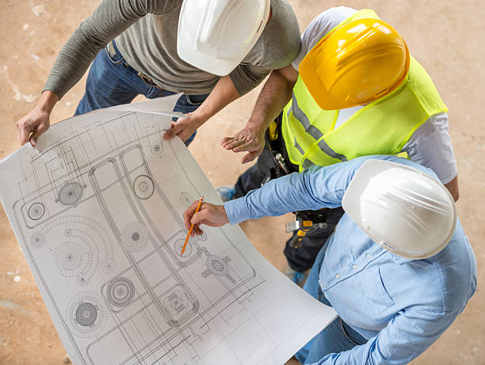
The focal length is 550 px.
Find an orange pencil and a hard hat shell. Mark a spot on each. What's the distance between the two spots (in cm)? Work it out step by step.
Orange pencil: at (191, 226), depth ≈ 158.3 cm
Hard hat shell: at (401, 208), depth ≈ 119.9 cm
Offset across the image ≈ 50.1 cm
Depth offset = 158.3 − 119.9 = 38.4 cm
Straight-line distance = √(offset across the image² + depth offset²) = √(50.1² + 38.4²) = 63.1 cm
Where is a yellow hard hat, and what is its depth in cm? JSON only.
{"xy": [355, 64], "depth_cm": 131.6}
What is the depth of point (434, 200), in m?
1.198
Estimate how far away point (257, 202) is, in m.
1.524
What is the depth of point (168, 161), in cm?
166.2
